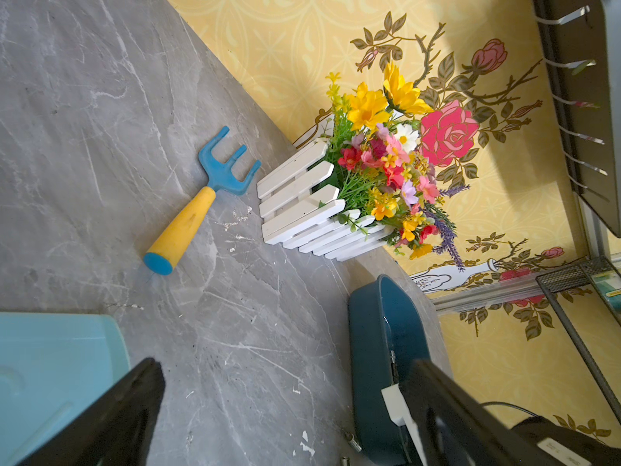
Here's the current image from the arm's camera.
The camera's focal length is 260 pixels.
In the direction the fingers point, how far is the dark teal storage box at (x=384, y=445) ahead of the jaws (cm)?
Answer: 9.7
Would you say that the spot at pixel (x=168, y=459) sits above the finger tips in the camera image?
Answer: no
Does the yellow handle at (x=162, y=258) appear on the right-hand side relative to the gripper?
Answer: no
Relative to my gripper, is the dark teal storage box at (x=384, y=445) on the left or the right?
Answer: right
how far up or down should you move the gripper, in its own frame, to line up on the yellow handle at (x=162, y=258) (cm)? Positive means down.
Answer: 2.8
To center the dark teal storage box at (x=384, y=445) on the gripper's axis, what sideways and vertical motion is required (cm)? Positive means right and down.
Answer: [11.8, 25.8]
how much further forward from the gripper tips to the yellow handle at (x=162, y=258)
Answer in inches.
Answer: 4.5
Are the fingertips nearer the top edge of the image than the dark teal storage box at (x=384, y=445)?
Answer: yes
